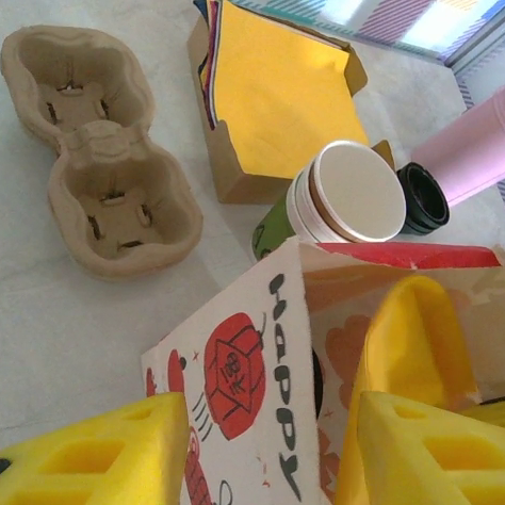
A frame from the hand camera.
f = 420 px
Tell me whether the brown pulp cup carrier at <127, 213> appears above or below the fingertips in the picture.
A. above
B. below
A

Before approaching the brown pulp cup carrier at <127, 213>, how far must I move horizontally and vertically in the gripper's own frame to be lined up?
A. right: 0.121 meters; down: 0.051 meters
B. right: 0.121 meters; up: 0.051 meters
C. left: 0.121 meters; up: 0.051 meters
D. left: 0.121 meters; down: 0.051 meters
D

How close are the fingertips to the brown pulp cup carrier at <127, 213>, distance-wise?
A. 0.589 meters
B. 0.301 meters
B

